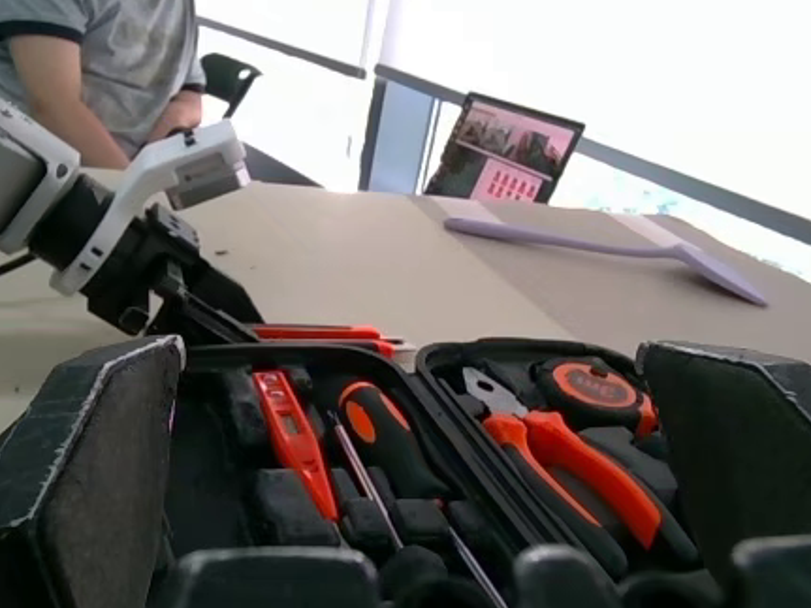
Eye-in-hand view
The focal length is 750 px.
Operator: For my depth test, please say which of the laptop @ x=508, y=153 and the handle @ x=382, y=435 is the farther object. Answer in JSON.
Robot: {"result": "laptop"}
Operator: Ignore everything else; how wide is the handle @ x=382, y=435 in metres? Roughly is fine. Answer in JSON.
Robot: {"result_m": 0.02}
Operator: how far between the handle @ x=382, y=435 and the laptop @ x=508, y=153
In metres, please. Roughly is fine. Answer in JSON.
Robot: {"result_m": 0.94}
